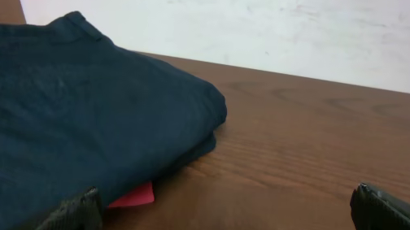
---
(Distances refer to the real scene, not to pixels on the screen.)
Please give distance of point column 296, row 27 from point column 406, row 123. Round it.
approximately 0.28 m

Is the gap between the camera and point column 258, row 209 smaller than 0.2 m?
no

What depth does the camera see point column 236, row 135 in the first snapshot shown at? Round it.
approximately 0.40 m

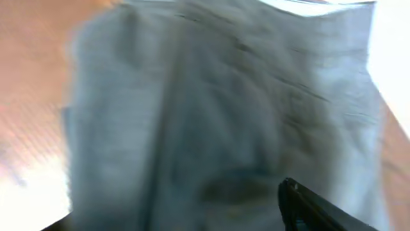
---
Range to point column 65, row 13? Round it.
approximately 0.25 m

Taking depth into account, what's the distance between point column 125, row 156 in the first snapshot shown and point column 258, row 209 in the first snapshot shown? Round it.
approximately 0.16 m

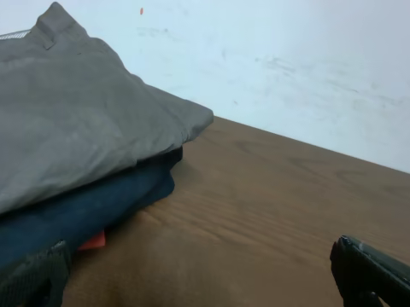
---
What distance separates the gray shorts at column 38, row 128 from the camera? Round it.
approximately 0.19 m

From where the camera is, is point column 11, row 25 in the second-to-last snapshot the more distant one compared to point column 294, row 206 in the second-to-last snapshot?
yes

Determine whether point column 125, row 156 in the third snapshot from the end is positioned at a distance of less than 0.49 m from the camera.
yes

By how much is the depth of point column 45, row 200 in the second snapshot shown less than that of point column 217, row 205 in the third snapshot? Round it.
0.14 m

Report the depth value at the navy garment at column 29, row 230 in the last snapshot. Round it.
approximately 0.18 m

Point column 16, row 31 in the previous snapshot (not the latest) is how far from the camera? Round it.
approximately 0.23 m

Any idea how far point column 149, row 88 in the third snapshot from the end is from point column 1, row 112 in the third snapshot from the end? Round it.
approximately 0.12 m

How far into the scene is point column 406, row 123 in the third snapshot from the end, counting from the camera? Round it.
approximately 0.45 m

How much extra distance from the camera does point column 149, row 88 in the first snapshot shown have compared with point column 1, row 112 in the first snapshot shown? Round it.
approximately 0.08 m

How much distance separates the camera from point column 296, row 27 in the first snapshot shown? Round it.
approximately 0.53 m

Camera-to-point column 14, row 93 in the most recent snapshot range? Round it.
approximately 0.21 m

